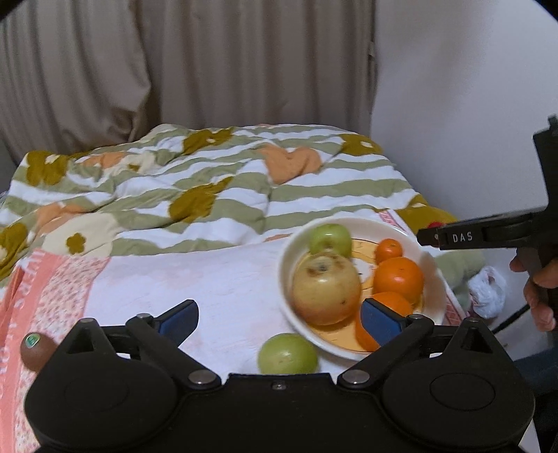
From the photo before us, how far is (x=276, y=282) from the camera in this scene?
26.6 cm

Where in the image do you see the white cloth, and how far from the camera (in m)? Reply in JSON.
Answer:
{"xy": [209, 279], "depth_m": 0.310}

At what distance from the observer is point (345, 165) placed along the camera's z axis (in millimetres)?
867

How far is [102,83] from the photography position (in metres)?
0.827

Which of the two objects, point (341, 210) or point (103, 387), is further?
point (341, 210)

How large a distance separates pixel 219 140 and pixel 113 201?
510mm

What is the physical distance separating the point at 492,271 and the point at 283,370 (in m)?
0.776

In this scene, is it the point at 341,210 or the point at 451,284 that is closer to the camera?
the point at 451,284

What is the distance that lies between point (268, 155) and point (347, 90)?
0.771 metres

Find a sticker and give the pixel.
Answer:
(32, 340)

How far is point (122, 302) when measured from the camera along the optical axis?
0.279m

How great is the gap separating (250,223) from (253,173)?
199mm

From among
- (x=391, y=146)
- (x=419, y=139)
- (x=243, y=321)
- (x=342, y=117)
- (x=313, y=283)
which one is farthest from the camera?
(x=342, y=117)

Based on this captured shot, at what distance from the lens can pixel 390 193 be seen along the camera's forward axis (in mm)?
753

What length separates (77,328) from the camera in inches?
2.96

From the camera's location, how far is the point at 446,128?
28.35 inches

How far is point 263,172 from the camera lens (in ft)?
2.520

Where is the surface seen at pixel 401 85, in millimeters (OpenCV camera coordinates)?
(526, -686, 891)

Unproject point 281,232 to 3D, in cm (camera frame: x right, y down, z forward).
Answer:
(0.4, -2.5, 63.8)
